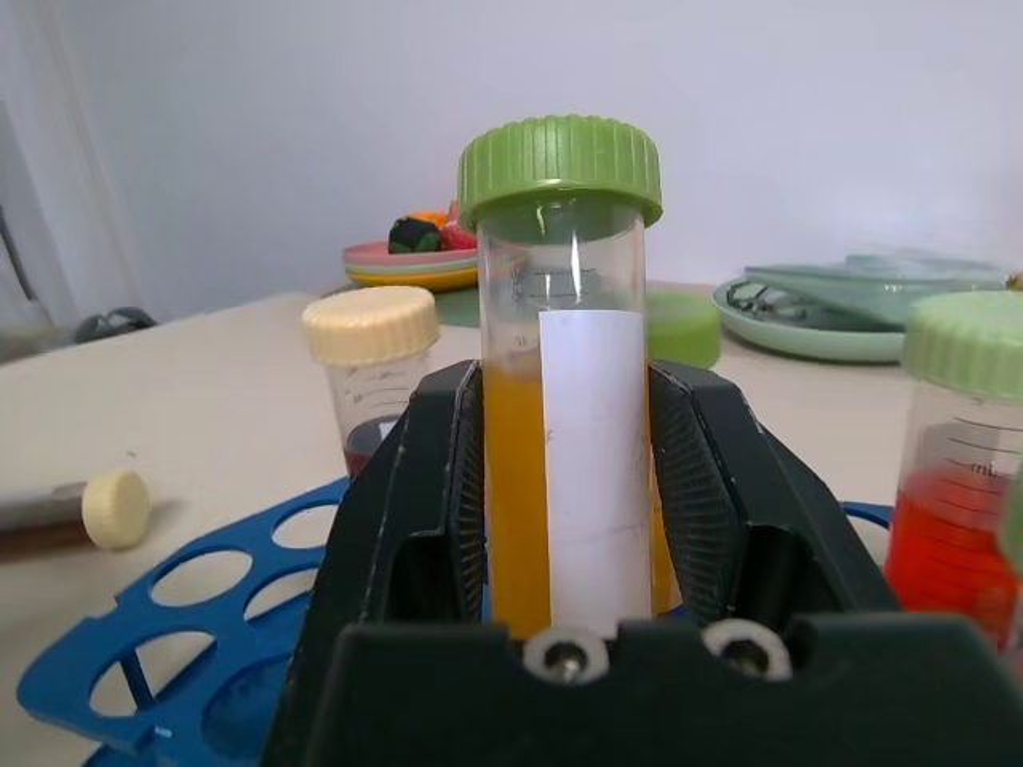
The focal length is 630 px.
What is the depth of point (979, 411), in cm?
12.8
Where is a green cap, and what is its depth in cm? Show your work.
Pixel: (541, 155)
Edge pixels: (458, 175), (658, 169)
Size in the image = √((658 - 458)² + (175 - 169)²) = 200 px
True size ≈ 3.1 cm
Distance from the camera = focal length · true size / size in the image = 630 · 3.1 / 200 = 9.8 cm
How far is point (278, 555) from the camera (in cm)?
17.5
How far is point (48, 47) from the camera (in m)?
1.069
